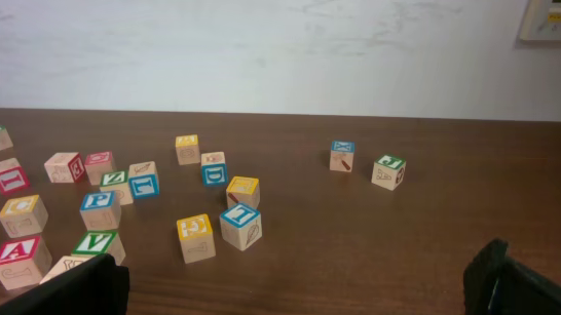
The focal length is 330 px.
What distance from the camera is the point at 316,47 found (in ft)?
1.895

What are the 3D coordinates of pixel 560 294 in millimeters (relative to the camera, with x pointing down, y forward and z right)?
(28, 66, 56)

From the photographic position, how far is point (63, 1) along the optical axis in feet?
1.858

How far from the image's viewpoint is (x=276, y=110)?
2.106 ft

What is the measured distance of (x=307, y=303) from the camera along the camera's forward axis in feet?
0.936

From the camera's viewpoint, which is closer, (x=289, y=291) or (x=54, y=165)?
(x=289, y=291)

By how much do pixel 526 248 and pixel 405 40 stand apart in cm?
37.1

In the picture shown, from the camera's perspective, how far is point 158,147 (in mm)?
530

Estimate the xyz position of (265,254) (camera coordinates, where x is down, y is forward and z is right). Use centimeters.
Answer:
(9.7, 33.3, -1.5)

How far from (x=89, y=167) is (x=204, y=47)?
28.7 centimetres

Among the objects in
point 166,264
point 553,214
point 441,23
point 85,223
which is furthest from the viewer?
point 441,23

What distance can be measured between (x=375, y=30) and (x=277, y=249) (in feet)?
1.349

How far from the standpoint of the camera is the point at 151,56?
606 mm

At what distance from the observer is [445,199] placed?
0.409 meters

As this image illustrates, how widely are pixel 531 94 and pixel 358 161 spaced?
0.375 m

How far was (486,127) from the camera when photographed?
1.937 feet

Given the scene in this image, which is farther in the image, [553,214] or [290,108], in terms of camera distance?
[290,108]

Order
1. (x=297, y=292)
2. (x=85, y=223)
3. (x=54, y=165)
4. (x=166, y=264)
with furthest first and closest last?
1. (x=54, y=165)
2. (x=85, y=223)
3. (x=166, y=264)
4. (x=297, y=292)

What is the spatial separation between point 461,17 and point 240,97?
40.2 centimetres

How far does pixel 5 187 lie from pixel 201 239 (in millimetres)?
299

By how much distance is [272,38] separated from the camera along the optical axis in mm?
575

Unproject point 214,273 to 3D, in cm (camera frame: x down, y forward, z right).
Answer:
(10.9, 31.4, -6.2)

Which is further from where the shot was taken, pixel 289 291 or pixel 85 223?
pixel 85 223
